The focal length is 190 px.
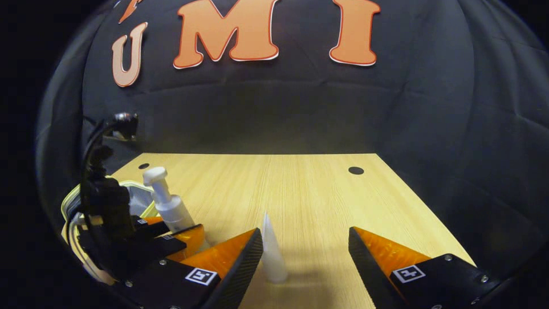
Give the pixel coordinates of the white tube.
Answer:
(272,254)

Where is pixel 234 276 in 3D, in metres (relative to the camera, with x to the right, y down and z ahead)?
(-0.027, 0.079, 0.082)

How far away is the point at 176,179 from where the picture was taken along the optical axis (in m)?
0.57

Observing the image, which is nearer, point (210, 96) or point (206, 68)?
point (206, 68)

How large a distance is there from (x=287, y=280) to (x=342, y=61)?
653 mm

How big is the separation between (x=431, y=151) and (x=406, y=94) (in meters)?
0.28

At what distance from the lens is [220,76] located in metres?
0.54

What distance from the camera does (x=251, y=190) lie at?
0.50 metres

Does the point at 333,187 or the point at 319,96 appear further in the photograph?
the point at 319,96

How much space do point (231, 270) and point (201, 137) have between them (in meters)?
0.66

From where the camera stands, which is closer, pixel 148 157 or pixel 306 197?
pixel 306 197

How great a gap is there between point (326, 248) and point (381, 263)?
0.847 ft

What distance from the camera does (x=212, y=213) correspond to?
0.42m

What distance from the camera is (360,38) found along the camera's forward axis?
1.395ft

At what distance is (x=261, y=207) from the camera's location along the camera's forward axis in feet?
1.42

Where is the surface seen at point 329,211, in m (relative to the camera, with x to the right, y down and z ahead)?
(0.124, 0.152, 0.396)

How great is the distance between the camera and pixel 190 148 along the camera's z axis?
700 millimetres

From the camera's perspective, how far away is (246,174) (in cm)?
57.8
